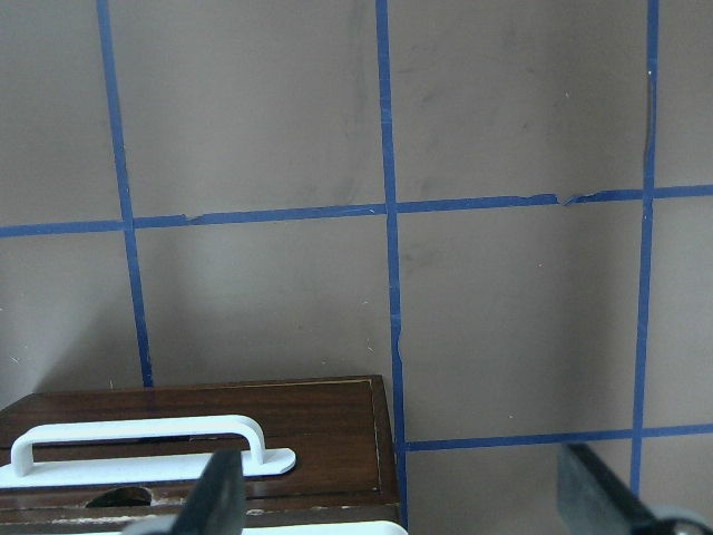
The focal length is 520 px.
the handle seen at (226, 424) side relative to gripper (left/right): left
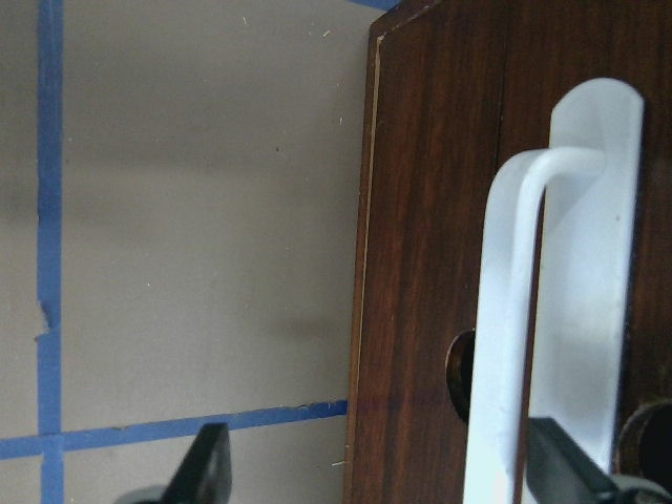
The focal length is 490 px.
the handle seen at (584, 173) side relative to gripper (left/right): right
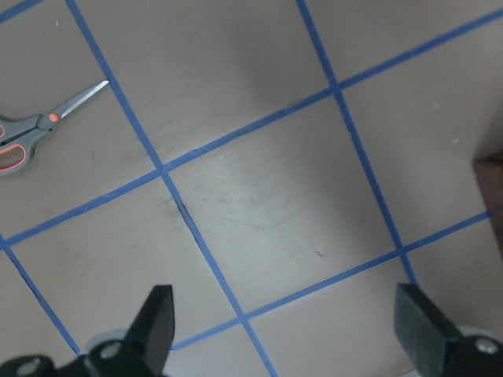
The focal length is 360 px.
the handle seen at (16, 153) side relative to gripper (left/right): left
